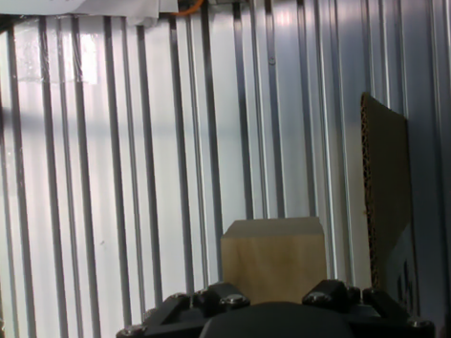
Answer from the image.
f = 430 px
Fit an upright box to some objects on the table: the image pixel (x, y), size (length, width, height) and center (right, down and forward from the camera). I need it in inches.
- brown cardboard piece: [387, 183], [8.1, 3.7, 10.1], [6.1, 2.0, 15.6] in

